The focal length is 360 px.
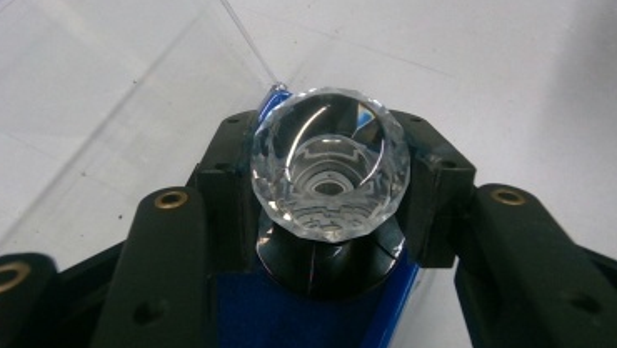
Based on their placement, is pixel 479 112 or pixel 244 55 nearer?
pixel 479 112

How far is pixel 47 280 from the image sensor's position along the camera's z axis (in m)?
0.056

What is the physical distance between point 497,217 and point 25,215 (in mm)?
184

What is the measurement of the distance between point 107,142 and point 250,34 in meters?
0.091

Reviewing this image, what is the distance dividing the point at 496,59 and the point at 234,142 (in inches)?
5.90

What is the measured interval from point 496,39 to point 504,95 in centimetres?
3.5

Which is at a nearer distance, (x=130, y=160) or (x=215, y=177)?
(x=215, y=177)

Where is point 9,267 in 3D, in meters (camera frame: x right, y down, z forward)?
(-0.049, 0.015, 0.058)

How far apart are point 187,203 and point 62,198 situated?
0.392 ft

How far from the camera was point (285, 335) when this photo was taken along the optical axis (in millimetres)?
120

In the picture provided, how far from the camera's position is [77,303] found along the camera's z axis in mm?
65

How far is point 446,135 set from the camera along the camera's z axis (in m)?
0.162

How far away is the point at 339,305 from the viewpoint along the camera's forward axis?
0.123 meters

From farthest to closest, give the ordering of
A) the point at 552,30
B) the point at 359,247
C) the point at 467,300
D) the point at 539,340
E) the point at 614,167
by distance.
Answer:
the point at 552,30, the point at 614,167, the point at 359,247, the point at 467,300, the point at 539,340

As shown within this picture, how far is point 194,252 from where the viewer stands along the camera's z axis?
0.205 ft

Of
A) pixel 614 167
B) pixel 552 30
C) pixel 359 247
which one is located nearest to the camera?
pixel 359 247

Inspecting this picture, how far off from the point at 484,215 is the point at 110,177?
0.154m

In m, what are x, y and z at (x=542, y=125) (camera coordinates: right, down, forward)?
(0.105, -0.022, 0.162)

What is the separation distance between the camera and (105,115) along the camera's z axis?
176 mm

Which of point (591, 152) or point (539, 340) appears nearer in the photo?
point (539, 340)

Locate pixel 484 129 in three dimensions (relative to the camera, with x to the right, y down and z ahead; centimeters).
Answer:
(7.9, -2.0, 16.3)

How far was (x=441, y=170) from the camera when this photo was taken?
3.04 inches

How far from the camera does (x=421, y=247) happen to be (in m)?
0.086
